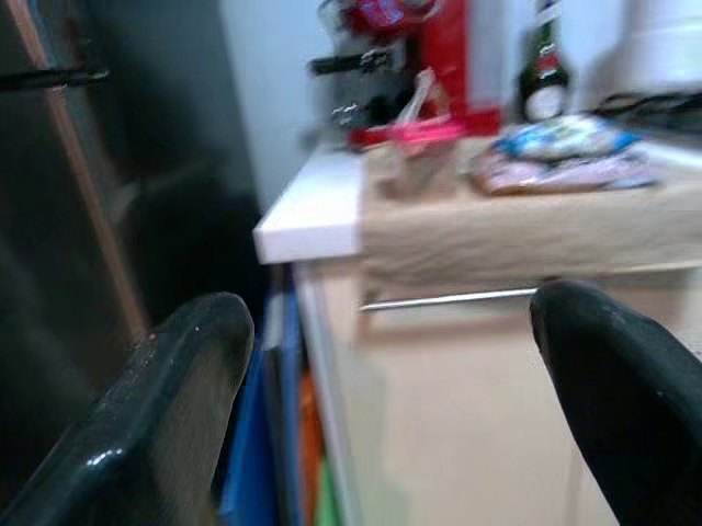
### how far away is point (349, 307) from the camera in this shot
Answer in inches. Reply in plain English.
Approximately 19 in.

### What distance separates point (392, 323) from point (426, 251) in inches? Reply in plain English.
Just about 4 in.

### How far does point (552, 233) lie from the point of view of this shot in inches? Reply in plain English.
About 16 in from the camera.

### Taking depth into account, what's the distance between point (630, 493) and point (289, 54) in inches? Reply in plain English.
Estimated: 37 in.

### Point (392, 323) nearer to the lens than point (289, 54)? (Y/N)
Y.

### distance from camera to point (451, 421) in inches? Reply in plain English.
Its depth is about 21 in.

